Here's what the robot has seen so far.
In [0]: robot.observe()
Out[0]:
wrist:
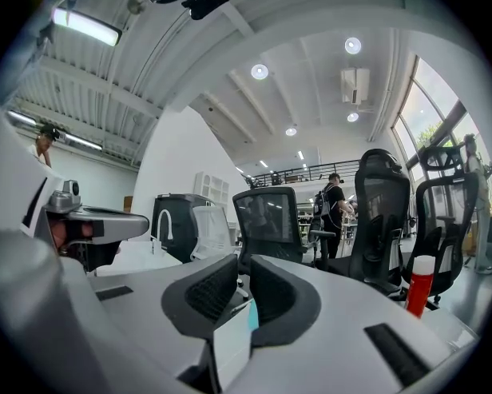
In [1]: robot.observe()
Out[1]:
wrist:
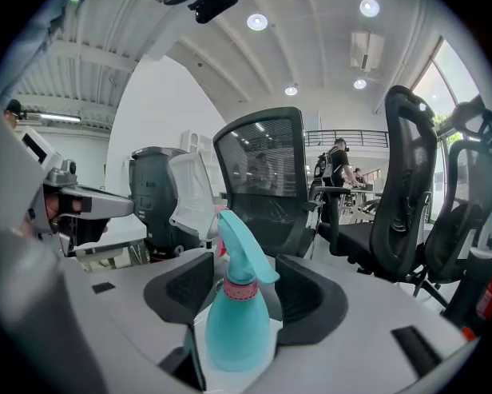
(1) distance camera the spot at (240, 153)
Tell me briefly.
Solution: Estimated at 0.5 m.
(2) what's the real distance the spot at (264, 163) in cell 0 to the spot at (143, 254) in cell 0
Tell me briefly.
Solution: Close to 7.0 m.
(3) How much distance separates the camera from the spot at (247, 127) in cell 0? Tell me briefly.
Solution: Its depth is about 6.4 m.
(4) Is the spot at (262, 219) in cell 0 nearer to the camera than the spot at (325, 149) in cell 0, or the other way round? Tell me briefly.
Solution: The closer one is the spot at (262, 219) in cell 0.
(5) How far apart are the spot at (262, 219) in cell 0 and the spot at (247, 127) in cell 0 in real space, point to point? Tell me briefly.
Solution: Somewhere around 7.0 m.
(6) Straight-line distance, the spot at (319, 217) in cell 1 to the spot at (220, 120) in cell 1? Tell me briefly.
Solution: I'd say 3.7 m.
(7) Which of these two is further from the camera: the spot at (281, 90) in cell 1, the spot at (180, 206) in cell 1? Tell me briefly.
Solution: Probably the spot at (281, 90) in cell 1.
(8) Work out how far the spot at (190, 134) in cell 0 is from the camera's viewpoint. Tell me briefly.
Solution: It's roughly 2.7 m from the lens.
